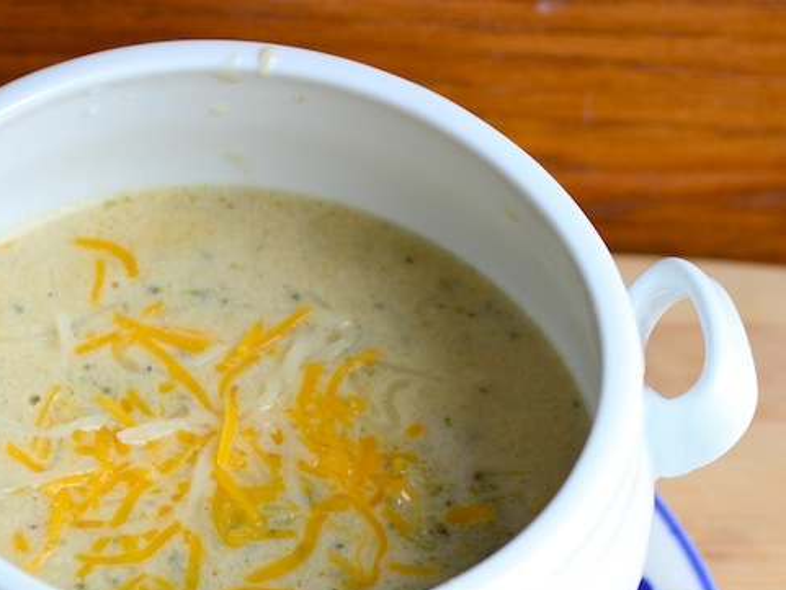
- what depth is the soup bowl handle located at <718, 381> at
I need it in cm.
- 37.5 centimetres
- what depth is point <558, 244> at
I need it in cm.
- 38.8 centimetres
- what depth is point <451, 464> at
I need it in cm.
- 39.4 centimetres
- what depth is point <376, 110> at
I need it in cm.
- 41.2 centimetres
- what depth is point <334, 134> at
I need it in cm.
- 42.1 centimetres
- So how far is the soup bowl handle located at <718, 381> from point <376, 110>? I need it in cm.
- 7.7 centimetres
- Tell me the distance between point <334, 134> and point <558, 244>. I need it in cm.
- 5.2 centimetres
